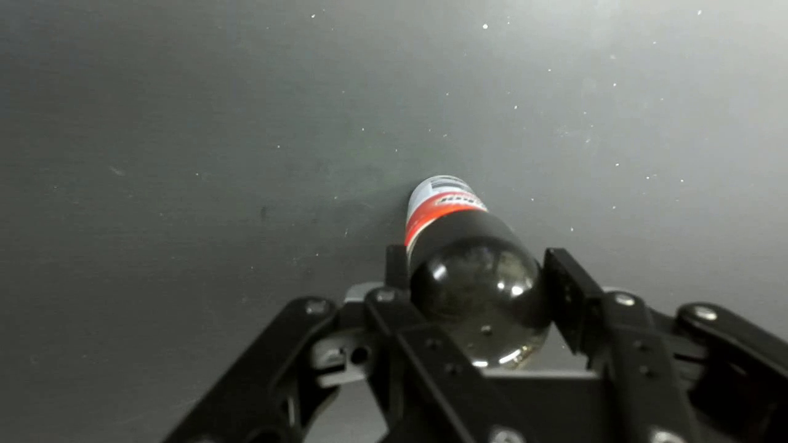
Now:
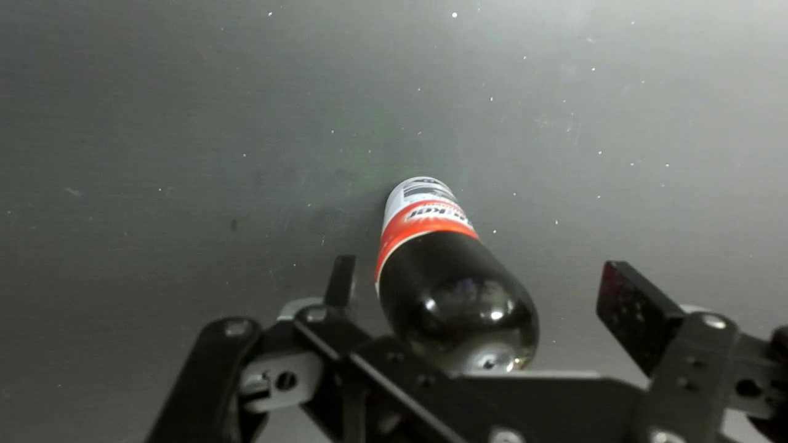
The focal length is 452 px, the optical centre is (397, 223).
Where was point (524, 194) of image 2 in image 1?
[542, 200]
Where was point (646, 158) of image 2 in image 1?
[662, 172]
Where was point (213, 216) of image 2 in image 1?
[244, 203]
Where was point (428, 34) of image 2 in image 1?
[459, 43]
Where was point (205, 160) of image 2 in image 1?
[242, 149]
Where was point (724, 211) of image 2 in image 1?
[735, 228]
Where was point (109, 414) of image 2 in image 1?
[128, 388]
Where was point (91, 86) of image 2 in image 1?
[142, 74]
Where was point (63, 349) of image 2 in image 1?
[91, 322]
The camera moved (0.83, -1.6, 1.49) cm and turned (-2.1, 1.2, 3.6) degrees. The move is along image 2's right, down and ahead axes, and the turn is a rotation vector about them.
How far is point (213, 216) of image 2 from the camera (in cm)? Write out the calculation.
Same point in image 1: (244, 203)
Lens distortion: small
With the camera's turn undone = (244, 203) rotated by (2.1, -1.2, -3.6) degrees = (232, 196)
Parallax in y = 196 − 216 = -20 px
Pixels from centre = 196 − 223 = -27 px
Depth = (focal length × move down − pixels from centre × move ahead) / parallax = (452 × (-1.6) − (-27) × 1.49) / (-20) = (-723.2 − (-40.23)) / (-20) = -682.97 / (-20) = 34.1 cm
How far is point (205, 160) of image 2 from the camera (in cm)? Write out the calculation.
Same point in image 1: (242, 149)
Lens distortion: small
With the camera's turn undone = (242, 149) rotated by (2.1, -1.2, -3.6) degrees = (225, 142)
Parallax in x = 225 − 205 = 20 px
Pixels from centre = 225 − 397 = -172 px
Depth = (focal length × move right − pixels from centre × move ahead) / parallax = (452 × 0.83 − (-172) × 1.49) / 20 = (375.16 − (-256.28)) / 20 = 631.44 / 20 = 31.6 cm
